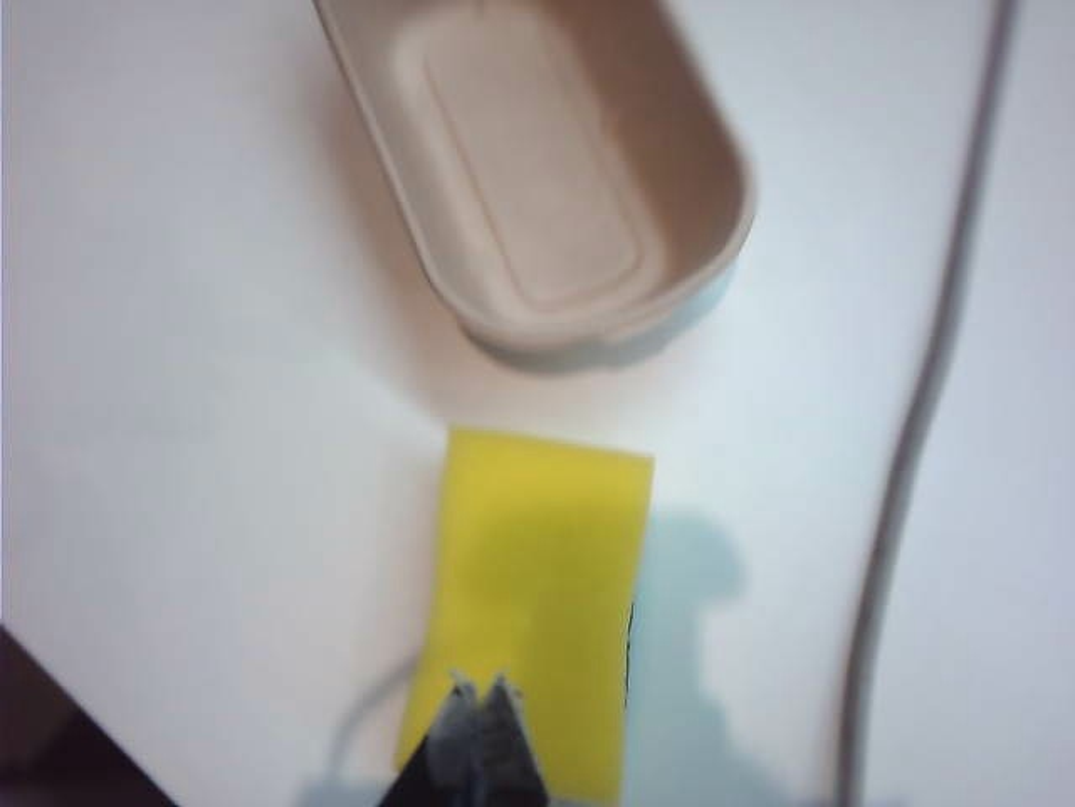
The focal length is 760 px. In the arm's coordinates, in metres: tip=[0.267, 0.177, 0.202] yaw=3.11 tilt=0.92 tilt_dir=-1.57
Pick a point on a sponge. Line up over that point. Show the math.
Sponge: pixel (543, 520)
Spot straight below the gripper: (540, 695)
Gap right in the image ≈ 0.000 m
Gap up in the image ≈ 0.053 m
Image right, in the arm's axes = (cos(yaw), sin(yaw)) = (cos(3.11), sin(3.11)) = (-1.000, 0.032)
Image up, in the arm's axes = (-sin(yaw), cos(yaw)) = (-0.032, -1.000)
Move = gap right × image right + gap up × image up = 0.000 × (-1.000, 0.032) + 0.053 × (-0.032, -1.000) = (-0.002, -0.053) m
New position = tip + move = (0.267, 0.177) + (-0.002, -0.053) = (0.265, 0.124) m
Length of the move = √((-0.002)² + (-0.053)²) = 0.053 m
Already lined up (within 0.02 m)? 0.053 ≥ 0.02, so no
